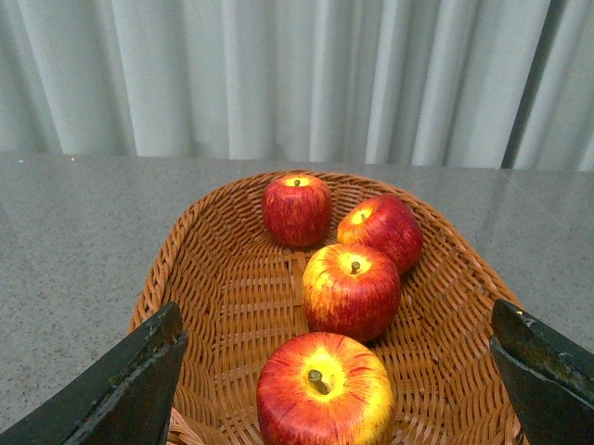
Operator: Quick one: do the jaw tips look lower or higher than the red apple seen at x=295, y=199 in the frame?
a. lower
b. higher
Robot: a
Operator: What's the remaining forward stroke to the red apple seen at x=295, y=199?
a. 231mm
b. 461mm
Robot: a
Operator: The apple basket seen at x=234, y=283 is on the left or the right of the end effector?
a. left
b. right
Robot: a
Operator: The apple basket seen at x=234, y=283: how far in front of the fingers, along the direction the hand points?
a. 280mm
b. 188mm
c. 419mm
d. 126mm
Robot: b
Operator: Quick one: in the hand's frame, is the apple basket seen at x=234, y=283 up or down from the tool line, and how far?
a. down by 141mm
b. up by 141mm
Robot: a
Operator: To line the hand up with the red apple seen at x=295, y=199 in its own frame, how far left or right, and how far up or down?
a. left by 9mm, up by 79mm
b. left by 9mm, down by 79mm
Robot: b
